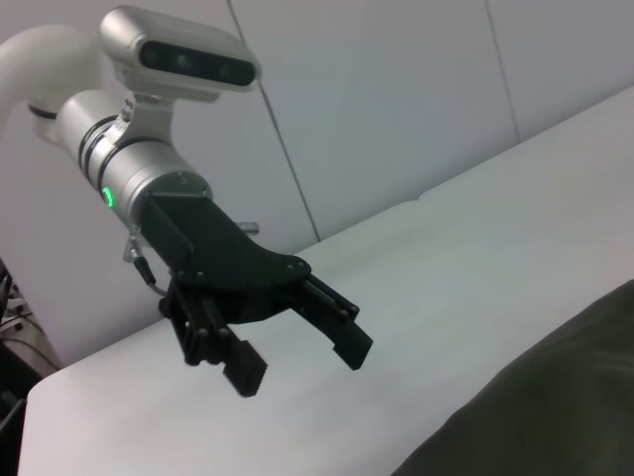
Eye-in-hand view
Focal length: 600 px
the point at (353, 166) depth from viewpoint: 0.898 m
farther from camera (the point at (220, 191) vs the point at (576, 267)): the point at (220, 191)
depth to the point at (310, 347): 0.606 m
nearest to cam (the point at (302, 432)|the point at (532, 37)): the point at (302, 432)
